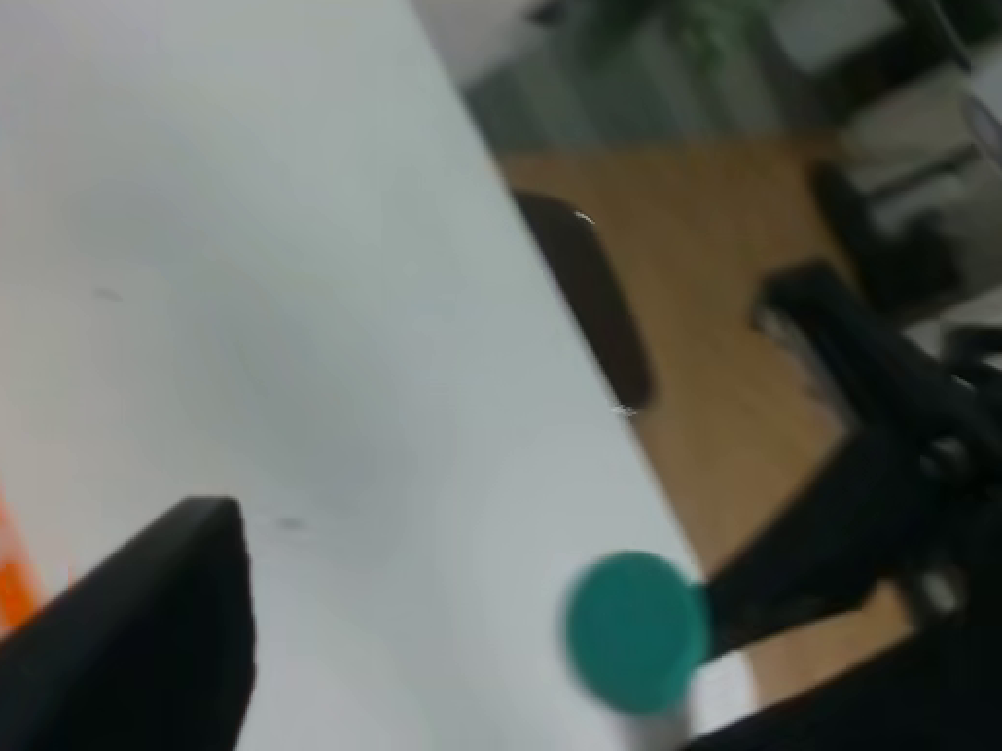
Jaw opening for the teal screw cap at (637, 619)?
around 23 mm

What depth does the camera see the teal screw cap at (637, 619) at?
around 193 mm

